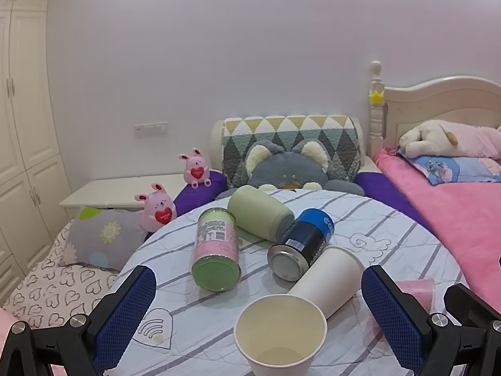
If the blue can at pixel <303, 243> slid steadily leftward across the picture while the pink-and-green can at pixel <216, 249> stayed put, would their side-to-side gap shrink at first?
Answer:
yes
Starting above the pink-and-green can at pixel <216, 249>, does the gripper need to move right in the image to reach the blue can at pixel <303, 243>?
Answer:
yes
